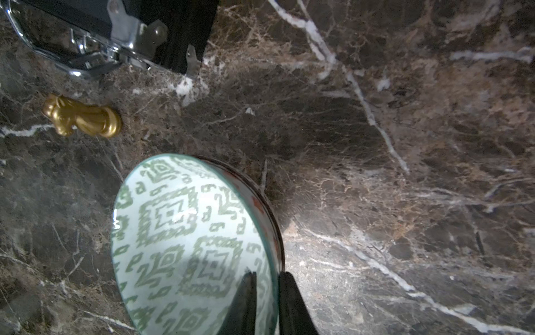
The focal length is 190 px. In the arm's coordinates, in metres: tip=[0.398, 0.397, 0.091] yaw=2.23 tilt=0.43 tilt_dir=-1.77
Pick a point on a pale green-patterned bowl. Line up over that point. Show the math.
Pale green-patterned bowl: at (192, 235)
Where the gripper would land: (289, 222)
Gap right in the image ≈ -0.068 m
Gap up in the image ≈ -0.002 m
Image right, in the arm's axes = (cos(yaw), sin(yaw)) = (cos(2.23), sin(2.23)) = (-0.612, 0.790)
Image up, in the arm's axes = (-sin(yaw), cos(yaw)) = (-0.790, -0.612)
Move = gap right × image right + gap up × image up = -0.068 × (-0.612, 0.790) + (-0.002) × (-0.790, -0.612) = (0.043, -0.052) m
Goal = tip + move = (0.398, 0.397) + (0.043, -0.052) = (0.441, 0.345) m
Length of the move = √(0.043² + (-0.052)²) = 0.067 m
Lined up before the move (within 0.02 m)? 0.067 ≥ 0.02, so no
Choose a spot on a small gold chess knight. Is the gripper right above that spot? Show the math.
Small gold chess knight: at (97, 120)
Where the gripper would land: (289, 222)
Gap right in the image ≈ -0.177 m
Gap up in the image ≈ 0.082 m
Image right, in the arm's axes = (cos(yaw), sin(yaw)) = (cos(2.23), sin(2.23)) = (-0.612, 0.790)
Image up, in the arm's axes = (-sin(yaw), cos(yaw)) = (-0.790, -0.612)
Move = gap right × image right + gap up × image up = -0.177 × (-0.612, 0.790) + 0.082 × (-0.790, -0.612) = (0.044, -0.190) m
Goal = tip + move = (0.398, 0.397) + (0.044, -0.190) = (0.442, 0.207) m
Length of the move = √(0.044² + (-0.190)²) = 0.195 m
Lined up (within 0.02 m)? 0.195 ≥ 0.02, so no
